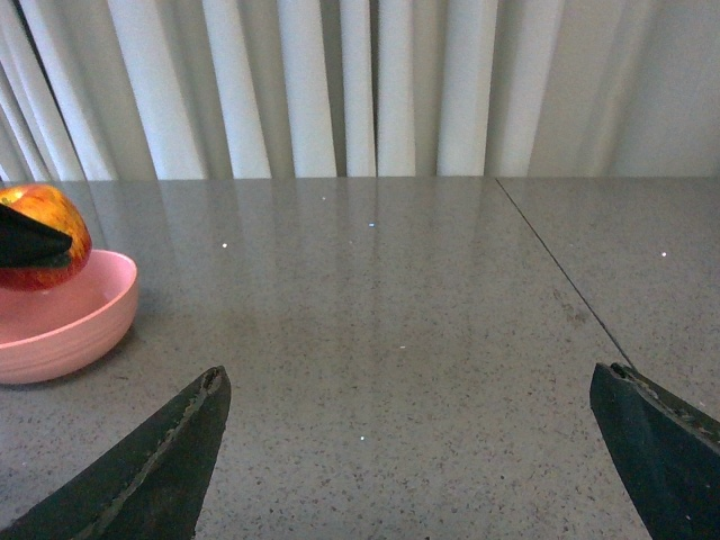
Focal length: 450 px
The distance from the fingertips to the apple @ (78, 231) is 0.27 m.
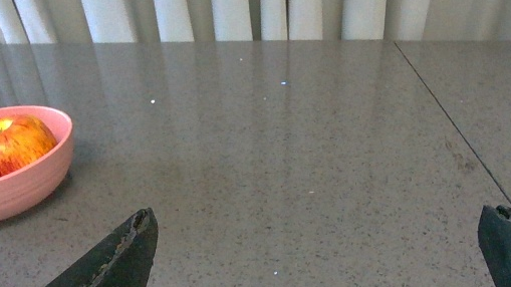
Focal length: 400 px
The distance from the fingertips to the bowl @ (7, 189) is 0.28 m.
